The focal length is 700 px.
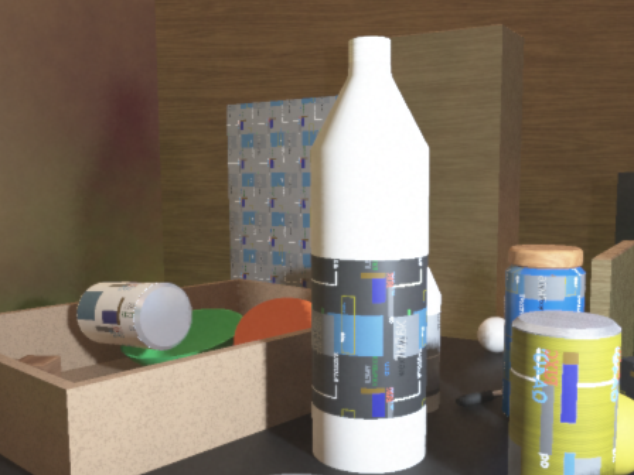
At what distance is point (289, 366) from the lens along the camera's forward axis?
605mm

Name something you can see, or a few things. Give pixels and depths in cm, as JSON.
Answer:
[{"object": "ball", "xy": [491, 334], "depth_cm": 81.6}]

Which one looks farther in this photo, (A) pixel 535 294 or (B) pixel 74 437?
(A) pixel 535 294

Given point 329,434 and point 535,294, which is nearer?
point 329,434

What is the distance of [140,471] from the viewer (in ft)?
1.64

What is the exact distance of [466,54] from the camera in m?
1.97

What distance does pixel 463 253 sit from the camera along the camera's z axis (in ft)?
6.61

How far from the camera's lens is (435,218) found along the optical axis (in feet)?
6.73

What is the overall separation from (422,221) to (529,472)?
0.18m

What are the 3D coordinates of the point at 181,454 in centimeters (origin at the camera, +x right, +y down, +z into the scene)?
(-10.2, 16.5, 52.6)

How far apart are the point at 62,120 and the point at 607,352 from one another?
0.83 metres

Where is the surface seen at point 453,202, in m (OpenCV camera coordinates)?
(0.396, -0.100, 2.019)

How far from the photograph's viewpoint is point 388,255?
1.590ft

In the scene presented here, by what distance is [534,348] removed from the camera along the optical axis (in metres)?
0.42

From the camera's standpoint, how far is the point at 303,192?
91.4 centimetres

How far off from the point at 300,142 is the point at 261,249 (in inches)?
6.33

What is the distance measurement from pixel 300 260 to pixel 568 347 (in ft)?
1.79
